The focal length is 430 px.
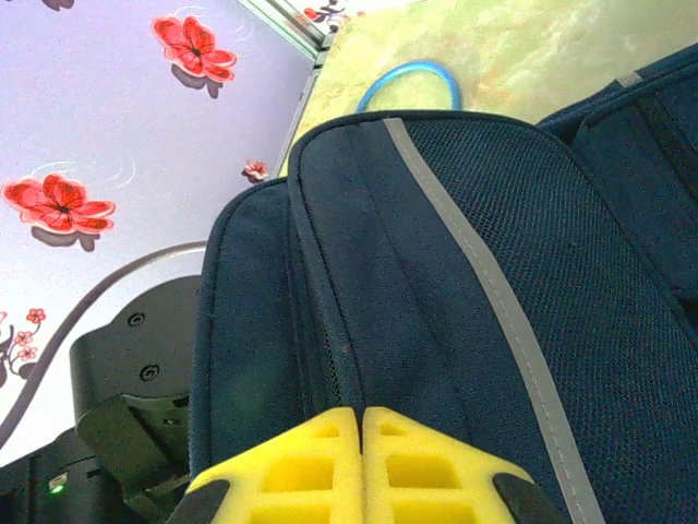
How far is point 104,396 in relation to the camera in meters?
0.135

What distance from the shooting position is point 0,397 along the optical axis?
0.535 meters

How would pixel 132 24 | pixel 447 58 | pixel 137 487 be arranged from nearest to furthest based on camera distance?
pixel 137 487, pixel 447 58, pixel 132 24

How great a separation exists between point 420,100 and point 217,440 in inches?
17.23

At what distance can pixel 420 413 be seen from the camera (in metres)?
0.125

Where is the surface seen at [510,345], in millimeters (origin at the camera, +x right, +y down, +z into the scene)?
(55, 29, 147)

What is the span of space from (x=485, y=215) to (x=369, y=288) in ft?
0.230

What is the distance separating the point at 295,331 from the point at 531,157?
0.151 meters

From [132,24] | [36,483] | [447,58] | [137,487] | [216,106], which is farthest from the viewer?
[216,106]

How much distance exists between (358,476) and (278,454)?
0.050 ft

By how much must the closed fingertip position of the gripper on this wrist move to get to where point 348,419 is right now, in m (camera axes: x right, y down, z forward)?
(-0.002, -0.006, -0.009)

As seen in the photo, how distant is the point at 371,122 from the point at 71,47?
491 millimetres

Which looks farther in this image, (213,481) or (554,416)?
(554,416)

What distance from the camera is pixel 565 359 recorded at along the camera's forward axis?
157 mm

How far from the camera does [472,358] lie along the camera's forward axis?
0.142 metres

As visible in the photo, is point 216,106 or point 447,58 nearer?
point 447,58

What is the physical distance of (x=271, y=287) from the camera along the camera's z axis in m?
0.142

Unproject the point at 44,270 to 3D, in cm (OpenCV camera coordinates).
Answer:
(-38.9, 0.9, 53.1)

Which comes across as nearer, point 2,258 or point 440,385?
point 440,385

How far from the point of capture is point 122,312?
16.2 cm

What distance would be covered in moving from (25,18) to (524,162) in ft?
1.838

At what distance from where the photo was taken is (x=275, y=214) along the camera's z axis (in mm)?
162

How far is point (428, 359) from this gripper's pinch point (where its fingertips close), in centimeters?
5.0

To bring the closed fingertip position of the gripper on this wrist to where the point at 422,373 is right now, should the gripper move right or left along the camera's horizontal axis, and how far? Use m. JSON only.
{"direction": "right", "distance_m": 0.020}

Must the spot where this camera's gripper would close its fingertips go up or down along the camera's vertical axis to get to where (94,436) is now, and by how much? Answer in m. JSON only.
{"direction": "down", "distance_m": 0.020}

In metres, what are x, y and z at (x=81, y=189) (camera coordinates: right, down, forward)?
(-0.346, -0.093, 0.537)

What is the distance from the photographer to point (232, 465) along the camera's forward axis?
0.222 feet
